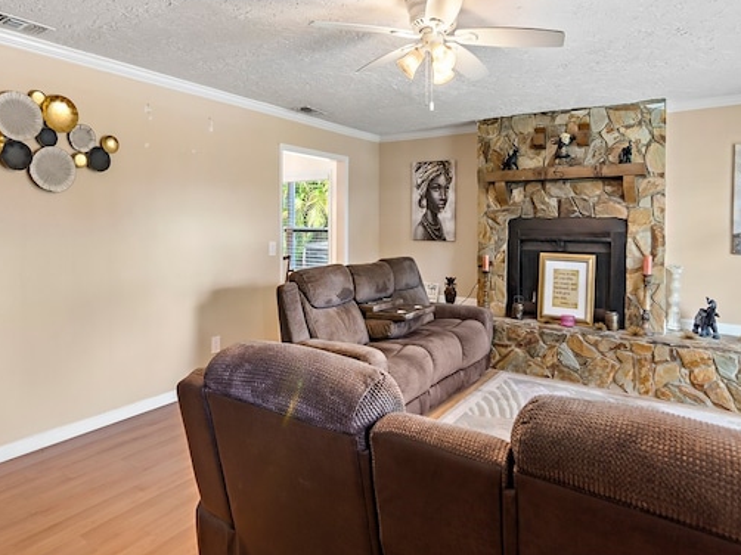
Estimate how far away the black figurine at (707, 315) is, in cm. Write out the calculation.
Edges: (706, 297), (706, 337)
True size ~ 31.7 cm
Apparent size = 337 - 297 = 40 px
Focal length ~ 490 px
Depth = focal length * true size / apparent size = 490 * 31.7 / 40 = 388.3 cm
